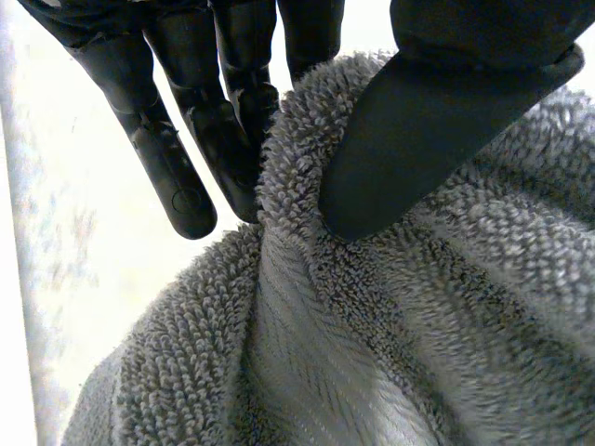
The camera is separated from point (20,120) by 61 centimeters.
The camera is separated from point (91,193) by 63 centimeters.
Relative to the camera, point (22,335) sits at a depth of 59 centimeters.
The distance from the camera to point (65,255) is 62 centimeters.
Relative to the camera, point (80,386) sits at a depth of 63 centimeters.
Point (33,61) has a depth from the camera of 62 centimeters.
